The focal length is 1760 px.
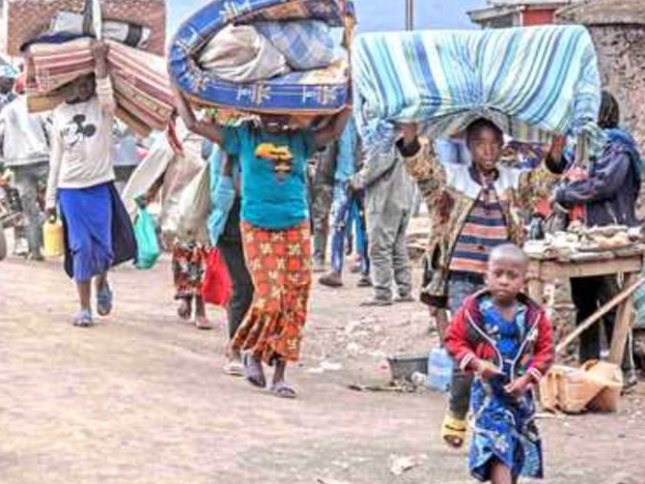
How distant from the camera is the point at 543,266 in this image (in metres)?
10.0

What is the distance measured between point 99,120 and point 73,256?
3.05 feet

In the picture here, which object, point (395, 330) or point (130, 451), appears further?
point (395, 330)

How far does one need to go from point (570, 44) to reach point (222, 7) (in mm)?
1931

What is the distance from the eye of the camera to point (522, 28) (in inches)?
395

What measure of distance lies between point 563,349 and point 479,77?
6.02ft

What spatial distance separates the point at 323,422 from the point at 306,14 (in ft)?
7.62

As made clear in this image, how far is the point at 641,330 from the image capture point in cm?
1119

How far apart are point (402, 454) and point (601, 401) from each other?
6.18 feet

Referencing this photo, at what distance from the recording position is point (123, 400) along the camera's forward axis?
9.20 meters

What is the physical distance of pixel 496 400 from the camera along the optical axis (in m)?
6.93

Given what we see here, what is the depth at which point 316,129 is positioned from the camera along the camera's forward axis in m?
9.95

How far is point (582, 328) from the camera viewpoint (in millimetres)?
10266

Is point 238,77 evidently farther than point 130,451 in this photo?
Yes

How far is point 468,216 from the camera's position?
9349mm

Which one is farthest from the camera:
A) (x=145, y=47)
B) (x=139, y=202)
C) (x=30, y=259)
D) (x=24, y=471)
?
(x=30, y=259)

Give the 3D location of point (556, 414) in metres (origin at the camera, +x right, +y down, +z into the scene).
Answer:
(1.31, 0.97, 9.94)

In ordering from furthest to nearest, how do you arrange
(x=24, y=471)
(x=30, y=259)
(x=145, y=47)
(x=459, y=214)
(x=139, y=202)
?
(x=30, y=259)
(x=139, y=202)
(x=145, y=47)
(x=459, y=214)
(x=24, y=471)

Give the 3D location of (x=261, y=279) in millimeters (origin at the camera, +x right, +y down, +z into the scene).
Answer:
(-345, 212, 9900)

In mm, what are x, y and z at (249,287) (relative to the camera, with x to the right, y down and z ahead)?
(-438, 273, 10576)

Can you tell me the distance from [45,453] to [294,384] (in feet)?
10.5

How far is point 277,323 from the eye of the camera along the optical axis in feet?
32.7

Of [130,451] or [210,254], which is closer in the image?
[130,451]
